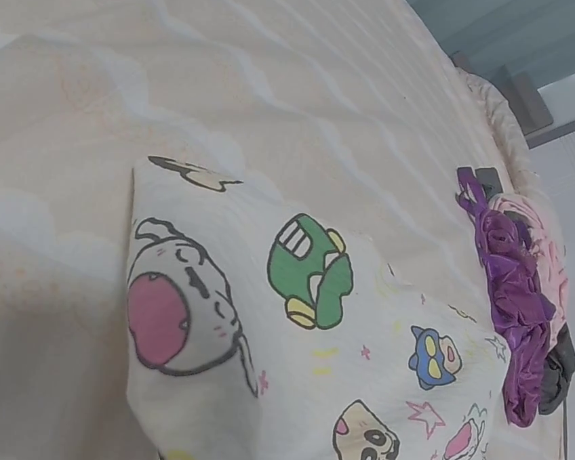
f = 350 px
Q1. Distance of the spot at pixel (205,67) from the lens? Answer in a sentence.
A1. Measured from the camera, the spot at pixel (205,67) is 18.5 cm away.

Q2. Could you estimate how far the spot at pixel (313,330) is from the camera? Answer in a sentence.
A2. Measured from the camera, the spot at pixel (313,330) is 12.7 cm away.

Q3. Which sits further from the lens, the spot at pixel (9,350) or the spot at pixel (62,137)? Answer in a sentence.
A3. Of the spot at pixel (62,137) and the spot at pixel (9,350), the camera is farther from the spot at pixel (62,137).

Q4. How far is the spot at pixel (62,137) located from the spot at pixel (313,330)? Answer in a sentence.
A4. The estimated distance from the spot at pixel (313,330) to the spot at pixel (62,137) is 11.6 cm.

